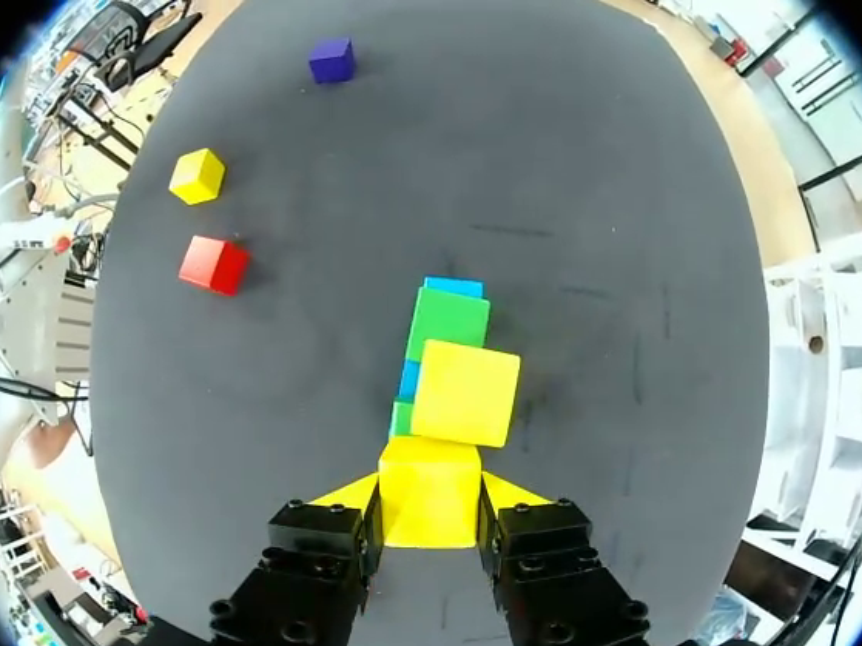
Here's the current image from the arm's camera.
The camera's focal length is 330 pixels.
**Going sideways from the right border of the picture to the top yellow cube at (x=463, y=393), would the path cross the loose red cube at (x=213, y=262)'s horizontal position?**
no

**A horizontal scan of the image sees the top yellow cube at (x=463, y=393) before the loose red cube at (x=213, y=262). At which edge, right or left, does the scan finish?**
left

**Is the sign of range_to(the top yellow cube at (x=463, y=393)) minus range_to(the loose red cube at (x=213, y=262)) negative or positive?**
negative

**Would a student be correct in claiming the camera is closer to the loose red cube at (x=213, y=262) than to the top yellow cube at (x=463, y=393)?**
no

